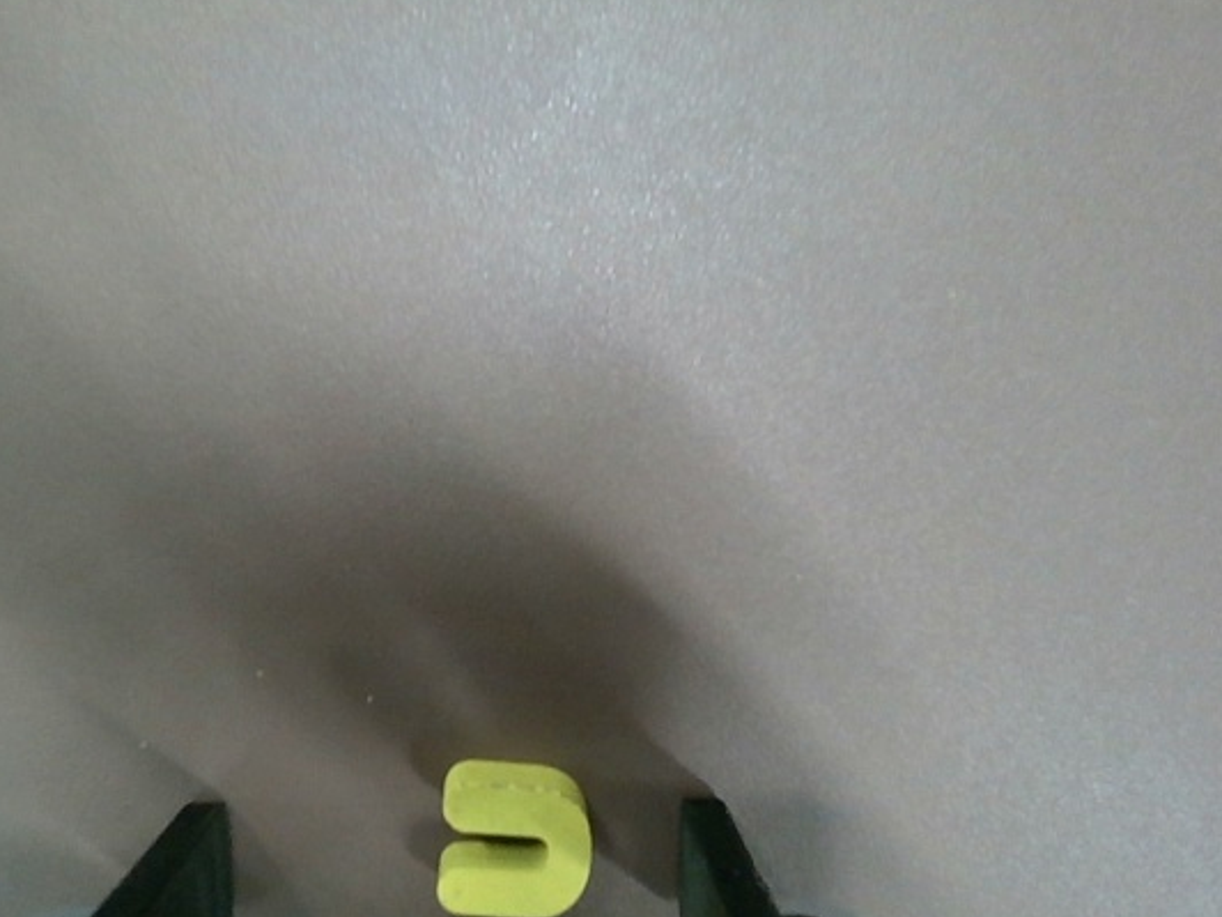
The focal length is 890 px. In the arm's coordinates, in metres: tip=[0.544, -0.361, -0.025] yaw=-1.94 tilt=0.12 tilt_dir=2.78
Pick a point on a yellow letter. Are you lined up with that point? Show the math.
Yellow letter: at (529, 879)
Where the gripper would land: (456, 829)
Gap right in the picture ≈ 0.013 m
Gap up in the picture ≈ 0.005 m, after correcting for the viewing angle (in raw pixels, the point is below the landing spot)
Picture right, in the arm's axes = (cos(yaw), sin(yaw)) = (cos(-1.94), sin(-1.94)) = (-0.361, -0.933)
Picture up, in the arm's axes = (-sin(yaw), cos(yaw)) = (0.933, -0.361)
Move = gap right × picture right + gap up × picture up = 0.013 × (-0.361, -0.933) + 0.005 × (0.933, -0.361) = (0.000, -0.014) m
New position = tip + move = (0.544, -0.361) + (0.000, -0.014) = (0.544, -0.375) m
Distance to move = √(0.000² + (-0.014)²) = 0.014 m
Lined up (within 0.02 m)? 0.014 < 0.02, so yes
